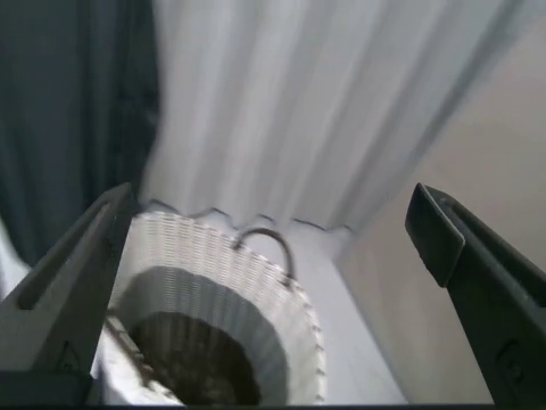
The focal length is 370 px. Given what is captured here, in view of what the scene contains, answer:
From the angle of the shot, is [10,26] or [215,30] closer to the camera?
[10,26]

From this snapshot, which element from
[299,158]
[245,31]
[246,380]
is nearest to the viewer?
[246,380]

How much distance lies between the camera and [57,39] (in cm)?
42.0

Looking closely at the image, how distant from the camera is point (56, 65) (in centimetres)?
43.4

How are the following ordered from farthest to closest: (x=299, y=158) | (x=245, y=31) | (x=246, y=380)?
(x=299, y=158)
(x=245, y=31)
(x=246, y=380)

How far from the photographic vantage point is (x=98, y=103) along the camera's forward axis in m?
0.515

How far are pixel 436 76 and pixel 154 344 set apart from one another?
122.7 centimetres

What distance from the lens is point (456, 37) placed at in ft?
3.958

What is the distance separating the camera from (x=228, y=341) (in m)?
0.926

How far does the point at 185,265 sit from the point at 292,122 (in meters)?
0.717

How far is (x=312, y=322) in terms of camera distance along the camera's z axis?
677mm

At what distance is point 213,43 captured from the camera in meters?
1.073

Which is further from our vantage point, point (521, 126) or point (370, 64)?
point (370, 64)

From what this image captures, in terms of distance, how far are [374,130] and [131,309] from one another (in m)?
1.059

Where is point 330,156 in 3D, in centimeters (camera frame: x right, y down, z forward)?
(22.3, -19.2, 146.8)

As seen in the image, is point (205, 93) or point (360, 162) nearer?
point (205, 93)

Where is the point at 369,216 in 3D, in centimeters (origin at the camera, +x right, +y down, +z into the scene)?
(43.3, 5.3, 170.5)

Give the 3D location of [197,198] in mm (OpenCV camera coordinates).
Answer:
(-307, -27, 1464)

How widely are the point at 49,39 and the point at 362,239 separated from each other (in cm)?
126.4

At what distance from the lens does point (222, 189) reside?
1.507 meters

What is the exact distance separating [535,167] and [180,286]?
911mm

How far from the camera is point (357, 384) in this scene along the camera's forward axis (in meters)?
1.168

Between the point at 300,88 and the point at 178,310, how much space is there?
823 millimetres
